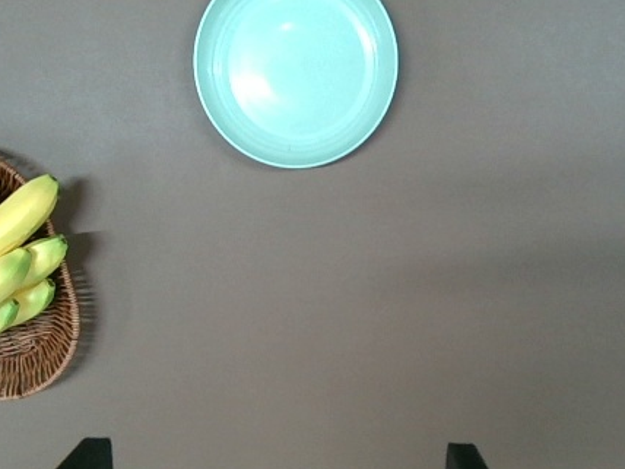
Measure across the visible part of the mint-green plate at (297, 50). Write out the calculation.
Physical size ≈ 19.8 cm
Edge pixels: (194, 61), (397, 61)
Size in pixels = 397 − 194 = 203 px
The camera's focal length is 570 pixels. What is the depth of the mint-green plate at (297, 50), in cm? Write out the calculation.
Distance from the camera = focal length × physical size ÷ size in pixels = 570 × 19.8 ÷ 203 = 55.6 cm
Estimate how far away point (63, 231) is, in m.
0.61
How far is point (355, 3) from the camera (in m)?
0.55
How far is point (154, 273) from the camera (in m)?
0.62
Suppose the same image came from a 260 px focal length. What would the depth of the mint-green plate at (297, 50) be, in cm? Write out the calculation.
Distance from the camera = focal length × physical size ÷ size in pixels = 260 × 19.8 ÷ 203 = 25.4 cm
